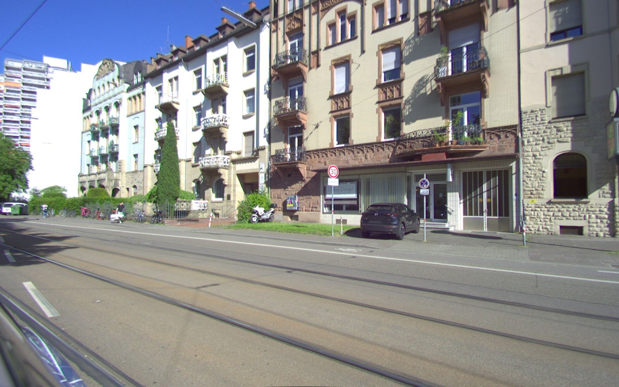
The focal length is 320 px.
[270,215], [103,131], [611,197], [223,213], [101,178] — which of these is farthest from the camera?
[103,131]

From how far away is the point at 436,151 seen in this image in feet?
54.9

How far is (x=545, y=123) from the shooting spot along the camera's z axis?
1468cm

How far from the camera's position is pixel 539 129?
48.5 feet

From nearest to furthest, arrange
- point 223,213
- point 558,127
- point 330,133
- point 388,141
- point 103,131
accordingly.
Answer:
point 558,127 → point 388,141 → point 330,133 → point 223,213 → point 103,131

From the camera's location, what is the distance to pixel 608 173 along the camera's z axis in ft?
43.8

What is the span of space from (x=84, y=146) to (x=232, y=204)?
3588 cm

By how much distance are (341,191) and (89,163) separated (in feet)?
142

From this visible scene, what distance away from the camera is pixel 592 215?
13574 mm

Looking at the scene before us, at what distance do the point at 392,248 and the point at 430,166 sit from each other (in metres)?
7.57

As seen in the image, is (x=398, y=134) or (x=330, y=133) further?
(x=330, y=133)

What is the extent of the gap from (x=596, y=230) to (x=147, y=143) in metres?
38.8

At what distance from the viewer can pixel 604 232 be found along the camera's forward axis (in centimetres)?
1332

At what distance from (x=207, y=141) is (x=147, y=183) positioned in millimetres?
12198

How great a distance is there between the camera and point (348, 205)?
24.9 m

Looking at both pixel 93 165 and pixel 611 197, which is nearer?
pixel 611 197

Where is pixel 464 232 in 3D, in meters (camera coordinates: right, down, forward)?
(7.90, 1.92, 15.91)

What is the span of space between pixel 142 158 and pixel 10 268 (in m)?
33.2

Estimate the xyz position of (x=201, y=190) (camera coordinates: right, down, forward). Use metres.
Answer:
(-9.80, -0.22, 30.57)

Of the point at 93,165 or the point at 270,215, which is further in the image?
the point at 93,165

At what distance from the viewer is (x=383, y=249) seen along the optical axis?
39.3ft

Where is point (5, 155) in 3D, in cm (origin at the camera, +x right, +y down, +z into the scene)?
(-4851, -582, 5217)

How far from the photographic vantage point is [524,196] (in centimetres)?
1506
